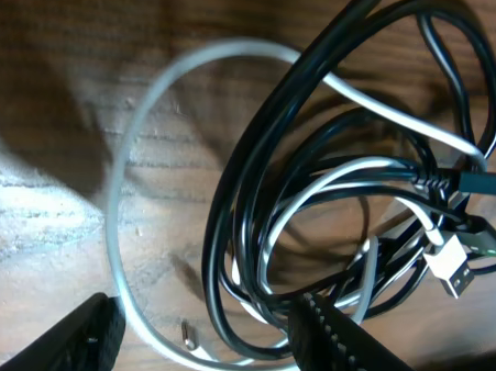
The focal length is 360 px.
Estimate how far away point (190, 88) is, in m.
0.095
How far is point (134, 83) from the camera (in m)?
0.090
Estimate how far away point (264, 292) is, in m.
0.131
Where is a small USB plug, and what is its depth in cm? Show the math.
Pixel: (449, 266)
Edges: (437, 278), (467, 258)
Size in pixels = √((467 − 437)² + (278 − 258)²) = 36 px
Real size ≈ 1.4 cm
Depth = focal length × real size ÷ size in pixels = 360 × 1.4 ÷ 36 = 14.0 cm
